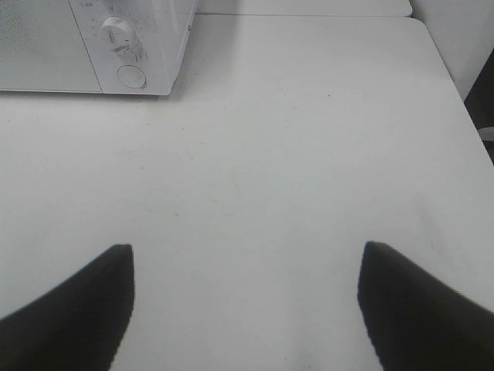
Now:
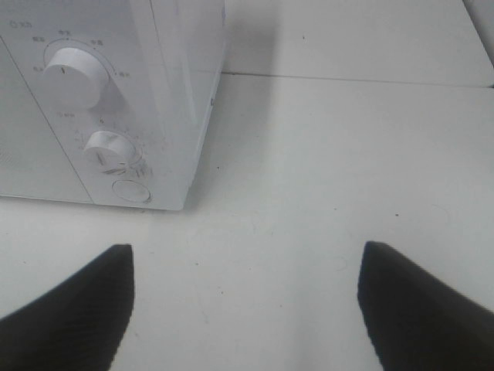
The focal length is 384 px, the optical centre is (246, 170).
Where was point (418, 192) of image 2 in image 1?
[346, 84]
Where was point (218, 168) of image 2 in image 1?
[196, 74]
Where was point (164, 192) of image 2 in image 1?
[156, 76]
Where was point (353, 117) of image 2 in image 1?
[300, 39]
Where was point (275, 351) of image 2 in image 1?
[240, 172]
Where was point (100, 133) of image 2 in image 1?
[111, 18]
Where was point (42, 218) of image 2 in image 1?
[62, 107]
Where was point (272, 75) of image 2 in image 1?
[237, 14]
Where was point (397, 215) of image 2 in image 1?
[330, 97]
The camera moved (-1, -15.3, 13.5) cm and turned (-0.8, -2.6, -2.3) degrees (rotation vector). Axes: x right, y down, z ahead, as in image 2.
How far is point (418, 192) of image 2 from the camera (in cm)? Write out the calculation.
In image 1: (346, 84)
Lens distortion: small
Corrected for the turn = (346, 84) rotated by (0.8, 2.6, 2.3) degrees = (369, 82)
Disparity in y = 82 - 192 = -110 px
Pixels from centre = 82 - 170 = -88 px
Depth = (focal length × move down - pixels from centre × move ahead) / disparity = (384 × (-15.3) - (-88) × 13.5) / (-110) = (-5875.2 - (-1188)) / (-110) = -4687.2 / (-110) = 42.6 cm
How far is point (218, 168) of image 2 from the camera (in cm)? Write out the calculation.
In image 1: (196, 74)
Lens distortion: small
Corrected for the turn = (196, 74) rotated by (0.8, 2.6, 2.3) degrees = (217, 67)
Disparity in y = 67 - 168 = -101 px
Pixels from centre = 67 - 170 = -103 px
Depth = (focal length × move down - pixels from centre × move ahead) / disparity = (384 × (-15.3) - (-103) × 13.5) / (-101) = (-5875.2 - (-1390.5)) / (-101) = -4484.7 / (-101) = 44.4 cm
